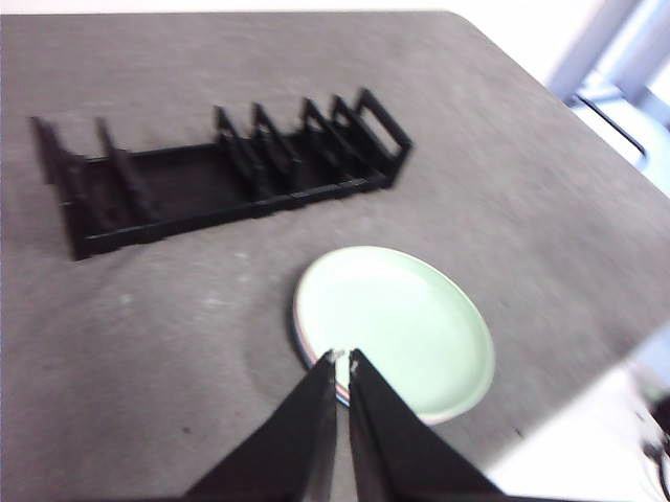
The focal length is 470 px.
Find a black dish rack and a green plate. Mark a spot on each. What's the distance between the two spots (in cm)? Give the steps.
Black dish rack: at (121, 198), depth ≈ 50.2 cm
Green plate: at (378, 300), depth ≈ 52.9 cm
Offset in the image plane ≈ 29.4 cm
Depth offset = 52.9 - 50.2 = 2.7 cm
Total distance = √(offset in the image plane² + depth offset²) = √(29.4² + 2.7²) = 29.5 cm
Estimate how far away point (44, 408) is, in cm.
37.0
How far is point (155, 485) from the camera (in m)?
0.36
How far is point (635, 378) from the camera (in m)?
0.58
